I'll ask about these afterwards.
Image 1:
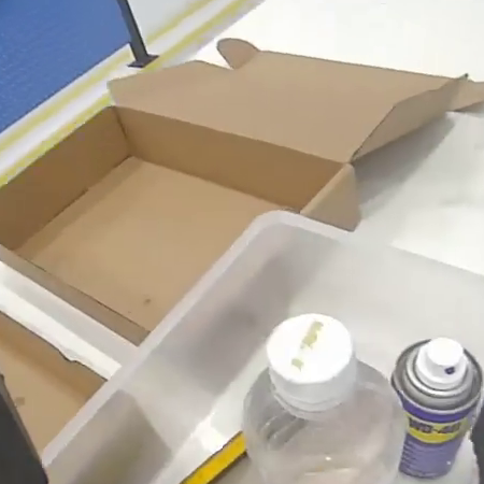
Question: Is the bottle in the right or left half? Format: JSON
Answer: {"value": "right"}

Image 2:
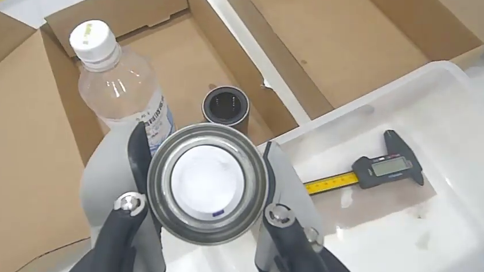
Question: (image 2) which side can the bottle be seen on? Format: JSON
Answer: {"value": "left"}

